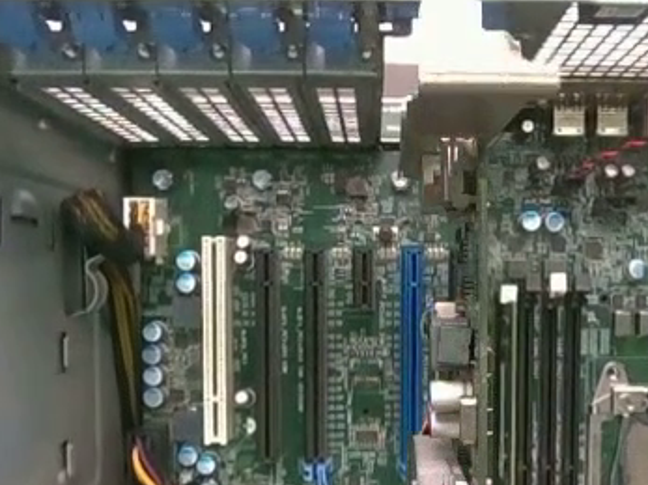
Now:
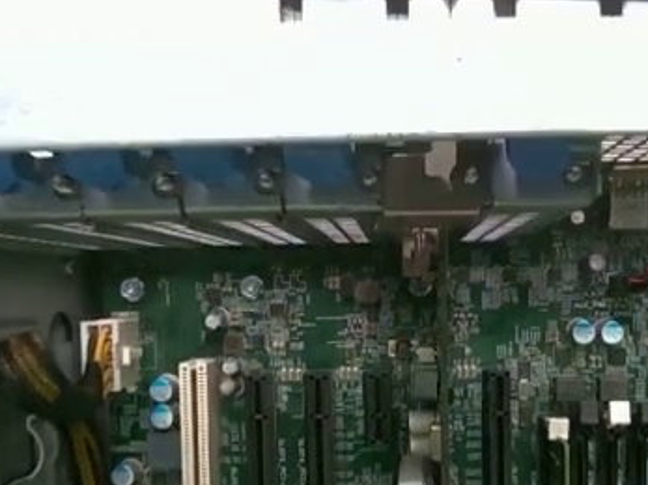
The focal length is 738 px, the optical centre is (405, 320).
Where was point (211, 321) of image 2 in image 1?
[228, 205]
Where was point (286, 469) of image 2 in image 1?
[287, 332]
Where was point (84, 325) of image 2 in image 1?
[127, 200]
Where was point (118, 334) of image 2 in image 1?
[154, 209]
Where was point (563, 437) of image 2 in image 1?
[511, 300]
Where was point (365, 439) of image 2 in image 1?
[352, 306]
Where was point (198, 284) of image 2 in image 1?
[217, 176]
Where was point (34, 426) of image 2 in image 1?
[91, 270]
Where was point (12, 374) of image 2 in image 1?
[81, 217]
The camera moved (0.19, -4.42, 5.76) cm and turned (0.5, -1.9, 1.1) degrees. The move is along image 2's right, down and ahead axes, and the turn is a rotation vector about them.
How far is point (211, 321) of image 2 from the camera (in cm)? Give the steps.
Match in image 1: (228, 205)
Lens distortion: small
With the camera's turn undone = (228, 205) rotated by (-0.5, 1.9, -1.1) degrees = (252, 216)
Shift in y = 216 − 321 = -105 px
Pixels from centre = 216 − 320 = -104 px
Depth = (focal length × move down − pixels from centre × move ahead) ÷ shift = (738 × (-4.42) − (-104) × 5.76) ÷ (-105) = (-3261.96 − (-599.04)) ÷ (-105) = -2662.92 ÷ (-105) = 25.4 cm
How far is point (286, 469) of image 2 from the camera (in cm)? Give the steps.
Match in image 1: (287, 332)
Lens distortion: small
With the camera's turn undone = (287, 332) rotated by (-0.5, 1.9, -1.1) degrees = (312, 340)
Shift in y = 340 − 469 = -129 px
Pixels from centre = 340 − 320 = 20 px
Depth = (focal length × move down − pixels from centre × move ahead) ÷ shift = (738 × (-4.42) − 20 × 5.76) ÷ (-129) = (-3261.96 − 115.2) ÷ (-129) = -3377.16 ÷ (-129) = 26.2 cm
